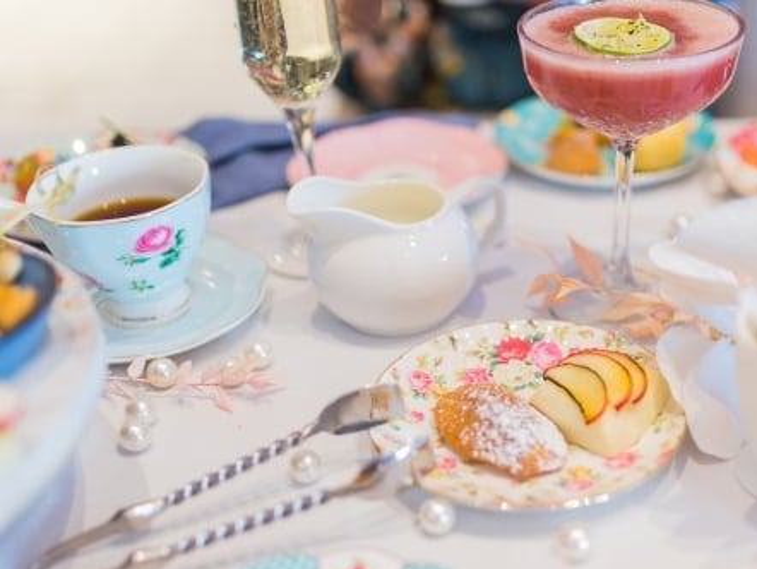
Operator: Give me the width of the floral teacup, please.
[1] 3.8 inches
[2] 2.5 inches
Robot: 1
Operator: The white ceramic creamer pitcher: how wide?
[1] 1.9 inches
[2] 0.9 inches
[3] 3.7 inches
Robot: 3
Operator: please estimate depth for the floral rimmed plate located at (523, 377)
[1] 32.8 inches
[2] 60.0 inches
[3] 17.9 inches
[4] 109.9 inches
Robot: 1
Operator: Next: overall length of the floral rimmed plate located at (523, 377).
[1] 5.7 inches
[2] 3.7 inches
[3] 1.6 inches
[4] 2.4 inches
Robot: 1
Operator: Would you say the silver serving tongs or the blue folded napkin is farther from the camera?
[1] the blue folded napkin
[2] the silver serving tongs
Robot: 1
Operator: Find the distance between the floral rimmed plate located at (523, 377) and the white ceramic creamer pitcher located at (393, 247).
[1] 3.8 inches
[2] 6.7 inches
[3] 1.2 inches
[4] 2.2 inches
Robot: 1
